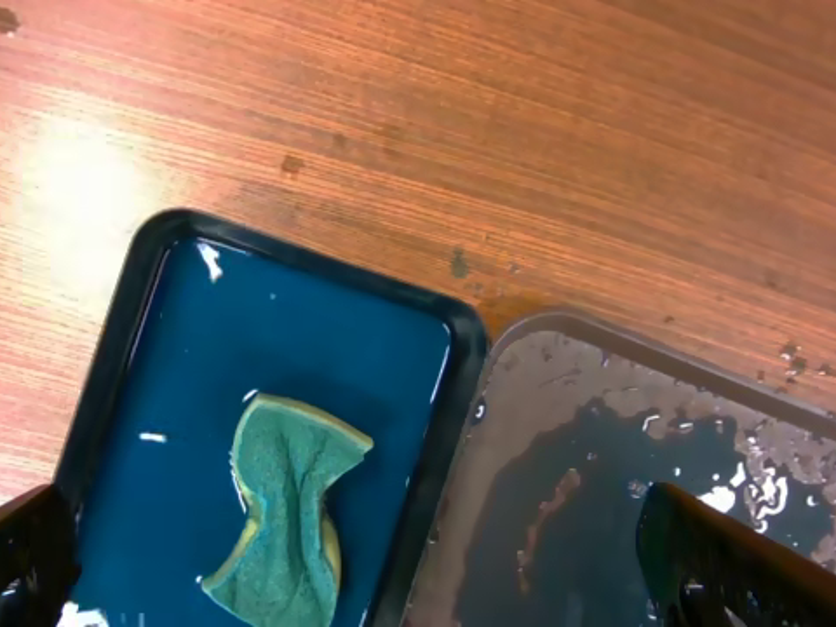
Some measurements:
fingertip-to-sponge seen at column 274, row 584 lateral offset: left: 0.04 meters
remaining stroke from the gripper tips to the sponge seen at column 274, row 584: 0.13 meters
